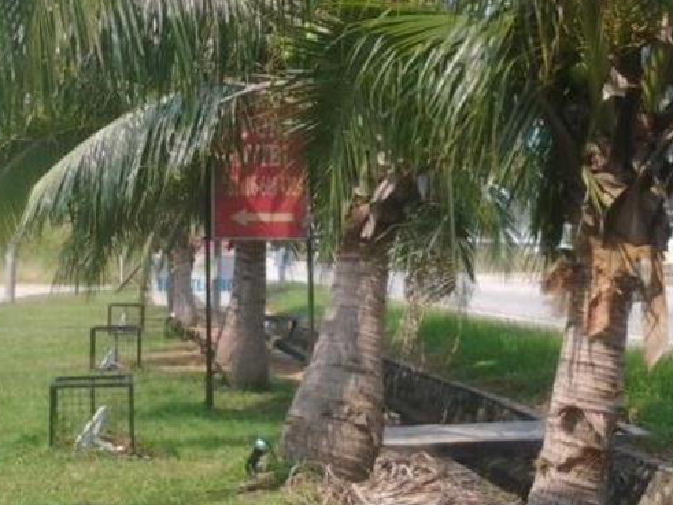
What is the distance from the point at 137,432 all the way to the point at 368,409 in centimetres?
335

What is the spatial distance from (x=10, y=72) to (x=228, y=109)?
484 centimetres

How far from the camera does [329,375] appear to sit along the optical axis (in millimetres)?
9930

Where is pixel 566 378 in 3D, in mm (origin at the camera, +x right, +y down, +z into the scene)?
(922, 501, 5979)

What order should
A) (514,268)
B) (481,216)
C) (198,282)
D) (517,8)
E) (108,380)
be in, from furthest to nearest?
1. (198,282)
2. (514,268)
3. (108,380)
4. (481,216)
5. (517,8)

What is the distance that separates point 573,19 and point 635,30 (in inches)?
14.0

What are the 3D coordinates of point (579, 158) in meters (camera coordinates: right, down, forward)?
(0.97, -0.38, 5.92)

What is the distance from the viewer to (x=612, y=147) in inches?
227

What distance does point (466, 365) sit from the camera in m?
18.2

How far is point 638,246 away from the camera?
5748 mm

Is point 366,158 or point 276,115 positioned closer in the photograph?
point 366,158

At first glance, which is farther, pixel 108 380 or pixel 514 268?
pixel 514 268

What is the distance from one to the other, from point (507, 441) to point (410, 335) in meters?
1.26

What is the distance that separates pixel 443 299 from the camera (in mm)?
13618

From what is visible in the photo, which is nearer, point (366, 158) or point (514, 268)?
point (366, 158)

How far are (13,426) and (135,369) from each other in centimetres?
646

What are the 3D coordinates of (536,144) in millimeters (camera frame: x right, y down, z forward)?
(904, -488, 6676)

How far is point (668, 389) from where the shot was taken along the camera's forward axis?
13.6m

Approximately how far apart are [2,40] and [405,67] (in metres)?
1.87

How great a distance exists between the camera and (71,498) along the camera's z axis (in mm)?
9247

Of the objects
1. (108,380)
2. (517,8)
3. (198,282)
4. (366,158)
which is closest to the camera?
(517,8)

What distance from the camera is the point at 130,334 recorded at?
19.0 m

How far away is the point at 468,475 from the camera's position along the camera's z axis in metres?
9.57
